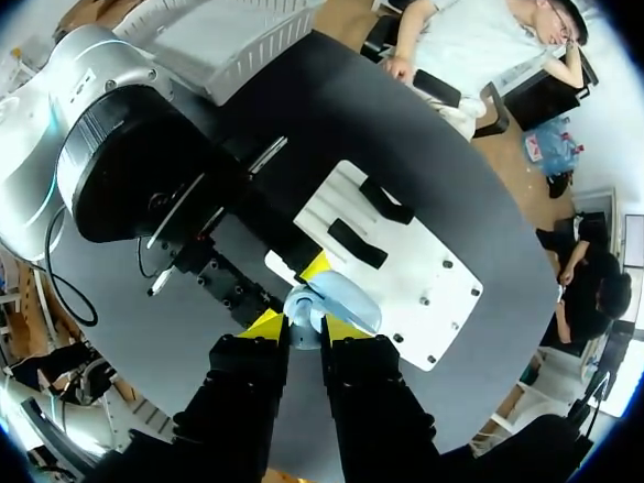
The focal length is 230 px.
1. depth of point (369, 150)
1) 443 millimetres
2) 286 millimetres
2
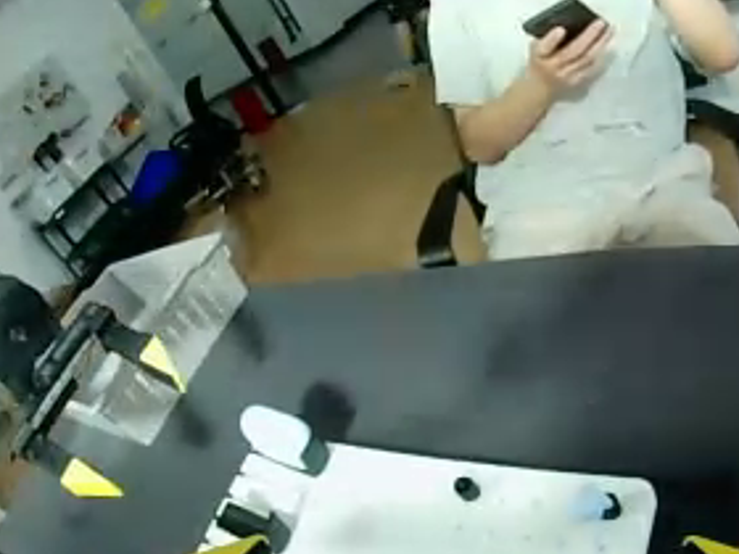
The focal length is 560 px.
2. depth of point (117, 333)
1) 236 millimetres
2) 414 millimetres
2
